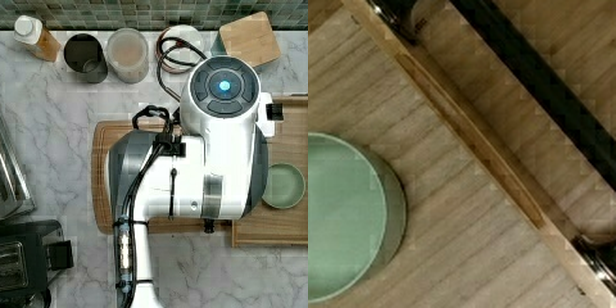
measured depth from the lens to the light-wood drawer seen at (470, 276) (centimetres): 43
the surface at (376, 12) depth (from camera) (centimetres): 37
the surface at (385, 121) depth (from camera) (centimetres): 45
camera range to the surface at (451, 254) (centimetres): 44
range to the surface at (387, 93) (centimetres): 45
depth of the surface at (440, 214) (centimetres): 44
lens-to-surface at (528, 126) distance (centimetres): 44
